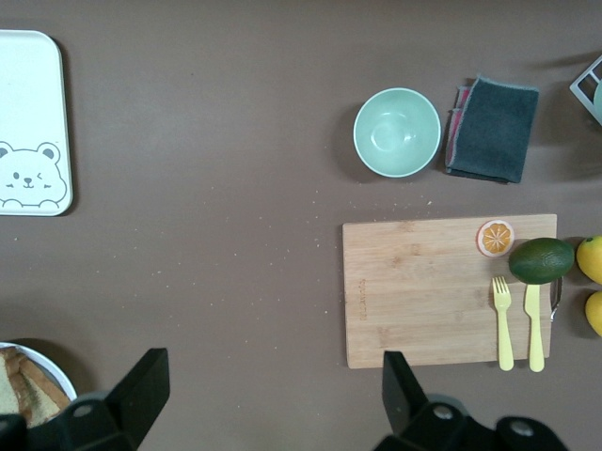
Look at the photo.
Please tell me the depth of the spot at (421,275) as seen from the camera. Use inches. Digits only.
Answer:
22.3
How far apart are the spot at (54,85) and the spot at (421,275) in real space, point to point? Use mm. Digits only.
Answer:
628
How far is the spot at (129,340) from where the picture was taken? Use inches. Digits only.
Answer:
23.7
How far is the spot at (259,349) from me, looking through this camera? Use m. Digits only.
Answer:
0.602
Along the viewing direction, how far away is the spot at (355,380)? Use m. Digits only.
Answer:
0.609
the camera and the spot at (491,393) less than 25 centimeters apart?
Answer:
no
